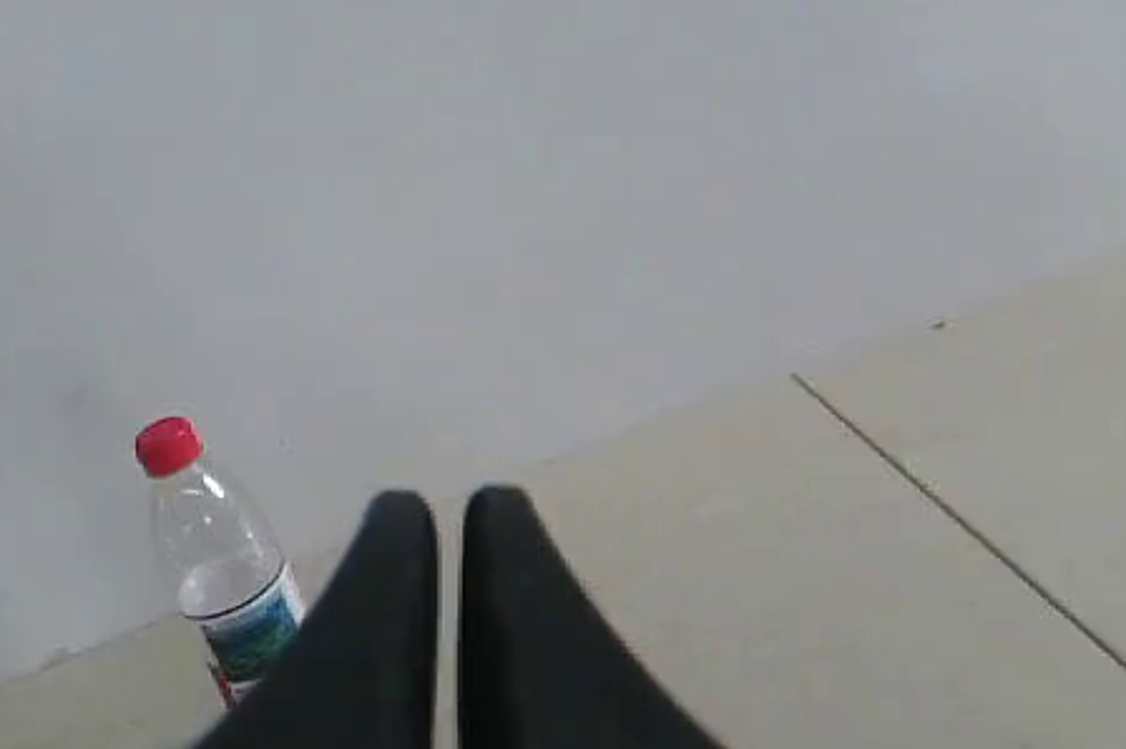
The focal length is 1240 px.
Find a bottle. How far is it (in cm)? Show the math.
Location: (219, 554)
Edges: (172, 574), (270, 528)
Span in pixels = √((270 − 172)² + (574 − 528)²) = 108 px
Actual span ≈ 5.8 cm
Distance from the camera = focal length × actual span ÷ span in pixels = 1240 × 5.8 ÷ 108 = 66.6 cm
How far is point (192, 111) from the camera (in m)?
0.79
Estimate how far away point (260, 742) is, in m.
0.07
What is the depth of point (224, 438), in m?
0.87
